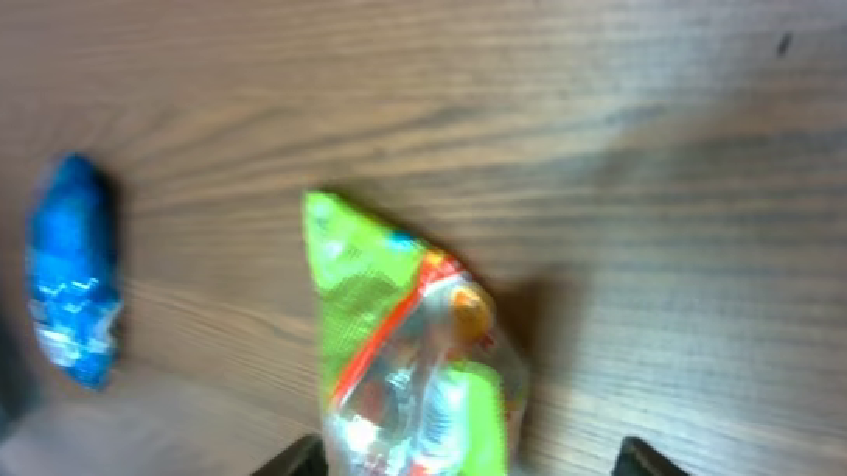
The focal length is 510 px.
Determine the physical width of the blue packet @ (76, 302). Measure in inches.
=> 2.4 inches
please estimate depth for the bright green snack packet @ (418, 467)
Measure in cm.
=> 18.4 centimetres
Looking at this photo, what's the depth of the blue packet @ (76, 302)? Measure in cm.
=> 35.3 centimetres
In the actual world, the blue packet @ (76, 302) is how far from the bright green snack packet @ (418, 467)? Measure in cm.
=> 31.3 centimetres
